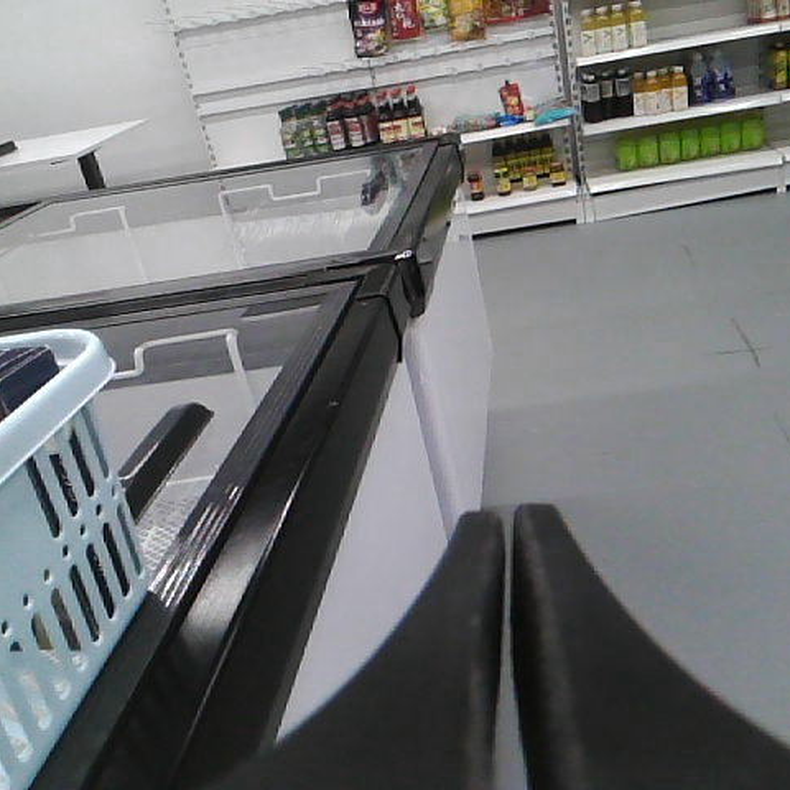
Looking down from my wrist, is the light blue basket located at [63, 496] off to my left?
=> yes
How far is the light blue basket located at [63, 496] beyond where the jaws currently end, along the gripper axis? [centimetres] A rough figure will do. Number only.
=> 24
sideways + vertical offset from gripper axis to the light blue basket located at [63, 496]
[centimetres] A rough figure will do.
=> left: 20, down: 13
